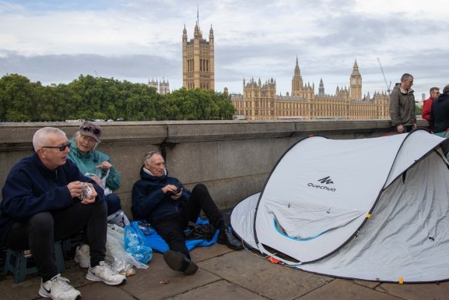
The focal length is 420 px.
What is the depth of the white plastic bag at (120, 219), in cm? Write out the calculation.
Edge pixels: (107, 220), (129, 220)
Physical size ≈ 24.8 cm
Size in the image = 129 − 107 = 22 px
Distance = focal length × physical size ÷ size in the image = 420 × 24.8 ÷ 22 = 473.5 cm
